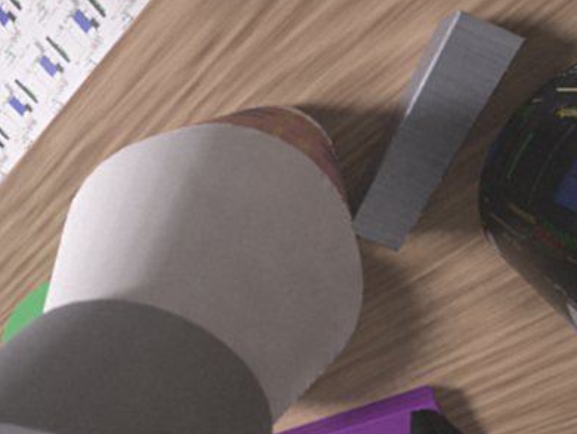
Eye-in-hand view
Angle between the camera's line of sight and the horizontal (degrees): 69 deg
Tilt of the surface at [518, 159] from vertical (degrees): 1 deg
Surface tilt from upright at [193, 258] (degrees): 29 deg
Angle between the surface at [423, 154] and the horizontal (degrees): 0 deg
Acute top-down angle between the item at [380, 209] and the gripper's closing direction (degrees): 69 deg
